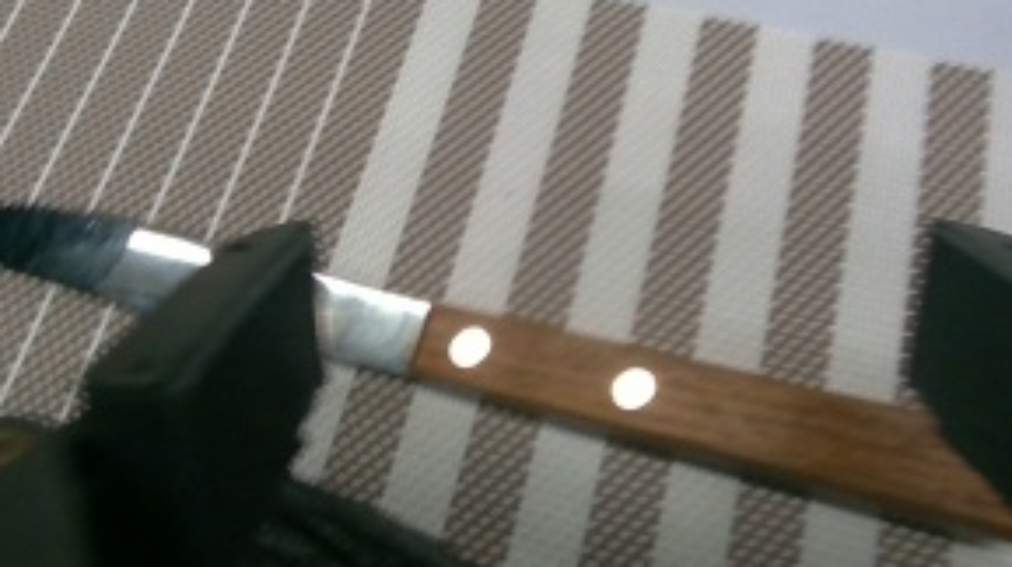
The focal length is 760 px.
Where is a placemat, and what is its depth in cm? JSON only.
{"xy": [621, 169], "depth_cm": 14.3}
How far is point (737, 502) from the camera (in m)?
0.123
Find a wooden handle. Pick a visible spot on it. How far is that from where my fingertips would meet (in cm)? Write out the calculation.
Where the fingertips would meet: at (605, 260), depth: about 11.2 cm
Wooden handle: at (817, 439), depth: about 11.5 cm
Ahead = object depth - fingertip depth = 11.5 - 11.2 = 0.3 cm
Right of the fingertips: about 3.2 cm
Down from the fingertips: about 2.7 cm
Distance = sqrt(ahead^2 + right^2 + down^2) = sqrt(0.3^2 + 3.2^2 + 2.7^2) = 4.2 cm
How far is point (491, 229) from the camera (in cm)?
14.1
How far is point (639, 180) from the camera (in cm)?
14.3
